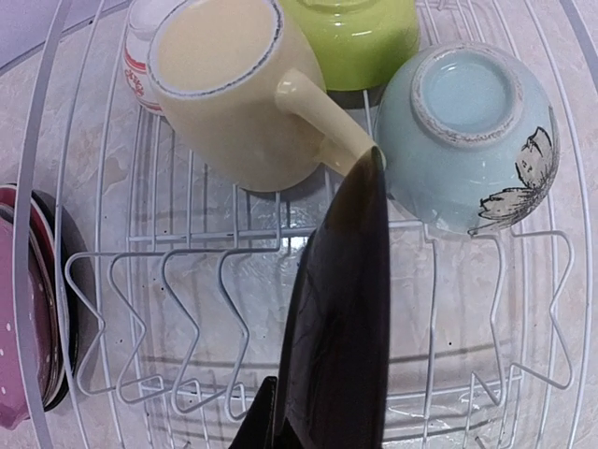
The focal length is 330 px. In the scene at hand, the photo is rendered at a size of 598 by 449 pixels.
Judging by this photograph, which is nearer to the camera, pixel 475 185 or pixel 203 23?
pixel 203 23

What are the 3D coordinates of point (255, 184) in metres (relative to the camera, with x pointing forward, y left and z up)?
(0.181, 0.025, 0.022)

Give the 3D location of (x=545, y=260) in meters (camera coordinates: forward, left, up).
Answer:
(0.204, -0.188, -0.027)

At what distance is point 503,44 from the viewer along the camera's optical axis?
22.3cm

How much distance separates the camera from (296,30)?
0.114 meters

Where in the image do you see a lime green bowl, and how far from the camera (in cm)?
(360, 37), 17.0 cm

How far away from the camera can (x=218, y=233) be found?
0.754ft

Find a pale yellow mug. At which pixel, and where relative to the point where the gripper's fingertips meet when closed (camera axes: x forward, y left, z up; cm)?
[224, 84], offset (1.0, 2.7, 9.9)

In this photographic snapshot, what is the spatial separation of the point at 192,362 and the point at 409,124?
0.703 feet

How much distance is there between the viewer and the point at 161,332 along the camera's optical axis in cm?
22.8

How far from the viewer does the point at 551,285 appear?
20.2 cm

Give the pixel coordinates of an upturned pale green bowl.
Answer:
[467, 131]

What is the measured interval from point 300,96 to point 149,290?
0.191m

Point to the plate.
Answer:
(341, 318)

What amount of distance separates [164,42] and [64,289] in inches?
7.73

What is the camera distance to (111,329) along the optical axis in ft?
0.762

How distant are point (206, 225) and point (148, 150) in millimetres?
83

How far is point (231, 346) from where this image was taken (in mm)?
222

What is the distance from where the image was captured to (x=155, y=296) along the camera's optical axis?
0.758 ft

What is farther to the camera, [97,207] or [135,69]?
[97,207]
